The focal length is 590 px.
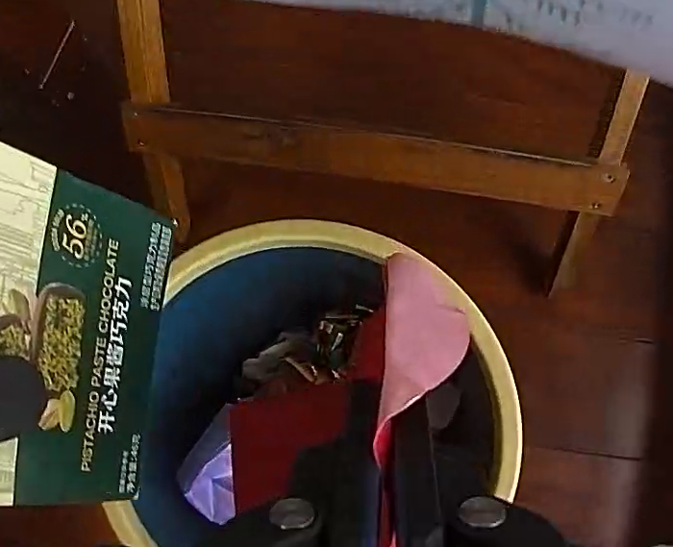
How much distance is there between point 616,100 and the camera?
1.297 ft

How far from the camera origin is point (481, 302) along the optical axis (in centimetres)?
59.2

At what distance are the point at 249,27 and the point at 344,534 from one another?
693 millimetres

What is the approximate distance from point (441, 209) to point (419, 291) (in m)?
0.496

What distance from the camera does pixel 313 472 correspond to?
0.314 ft

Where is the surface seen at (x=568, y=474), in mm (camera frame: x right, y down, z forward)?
(234, 211, 552)

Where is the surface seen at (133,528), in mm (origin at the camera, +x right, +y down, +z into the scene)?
(-129, 160, 331)

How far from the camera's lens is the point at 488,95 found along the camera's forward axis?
25.15 inches

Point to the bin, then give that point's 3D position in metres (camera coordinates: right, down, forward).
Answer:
(500, 382), at (0.092, 0.062, 0.323)

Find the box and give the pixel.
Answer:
(18,324)

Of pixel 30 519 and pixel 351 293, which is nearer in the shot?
pixel 351 293

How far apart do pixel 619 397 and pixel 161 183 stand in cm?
51.3

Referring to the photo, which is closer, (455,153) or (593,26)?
(593,26)

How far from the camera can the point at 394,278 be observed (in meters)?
0.133

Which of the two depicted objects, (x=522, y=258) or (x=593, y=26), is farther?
(x=522, y=258)

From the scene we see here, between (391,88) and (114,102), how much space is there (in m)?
0.333

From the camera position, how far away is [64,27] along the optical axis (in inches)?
26.89

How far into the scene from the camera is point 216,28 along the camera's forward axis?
0.678 m

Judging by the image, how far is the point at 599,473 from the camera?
548 mm
